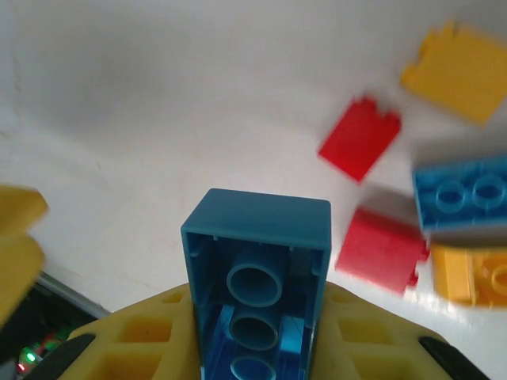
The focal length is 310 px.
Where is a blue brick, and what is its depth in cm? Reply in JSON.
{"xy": [257, 248], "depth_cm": 7.2}
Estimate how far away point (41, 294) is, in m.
0.347
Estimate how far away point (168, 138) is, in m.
0.246
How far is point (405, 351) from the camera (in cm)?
5.8
